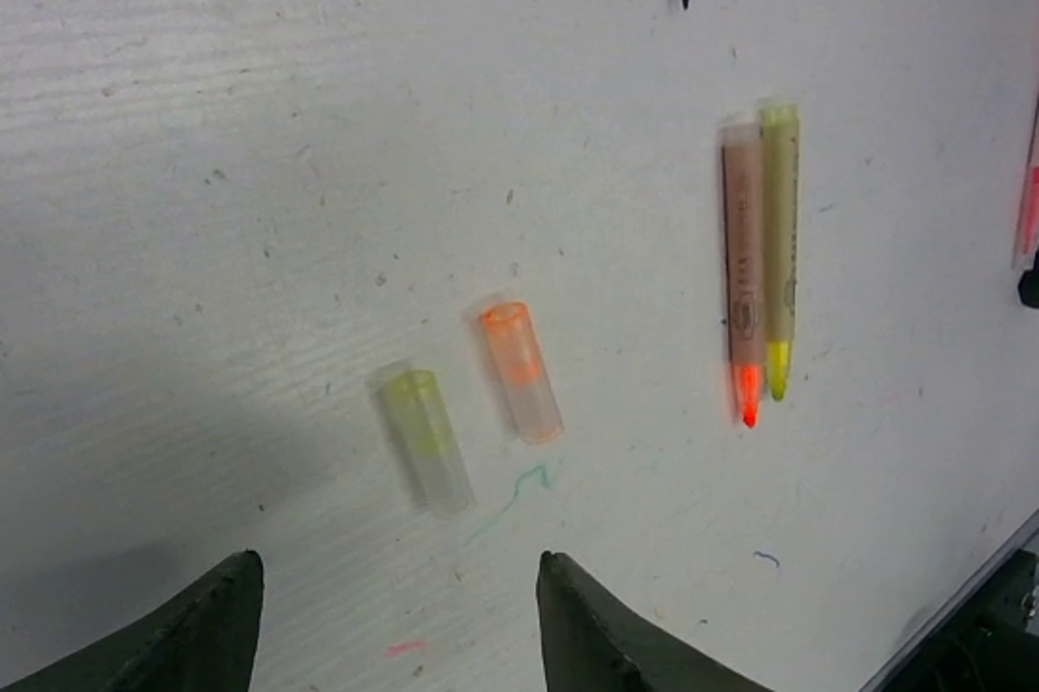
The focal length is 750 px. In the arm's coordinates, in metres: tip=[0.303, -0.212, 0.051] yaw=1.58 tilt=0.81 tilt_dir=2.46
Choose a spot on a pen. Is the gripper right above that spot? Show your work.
Pen: at (780, 121)
Going straight down, the gripper lands at: (318, 505)
Offset right in the image ≈ 0.169 m
Offset up in the image ≈ 0.103 m
Image right, in the arm's axes = (cos(yaw), sin(yaw)) = (cos(1.58), sin(1.58)) = (-0.009, 1.000)
Image up, in the arm's axes = (-sin(yaw), cos(yaw)) = (-1.000, -0.009)
Move = offset right * image right + offset up * image up = 0.169 * (-0.009, 1.000) + 0.103 * (-1.000, -0.009) = (-0.105, 0.168) m
Target = tip + move = (0.303, -0.212) + (-0.105, 0.168) = (0.198, -0.044) m
Length of the move = sqrt((-0.105)^2 + 0.168^2) = 0.198 m
Lined up (within 0.02 m)? 0.198 >= 0.02, so no
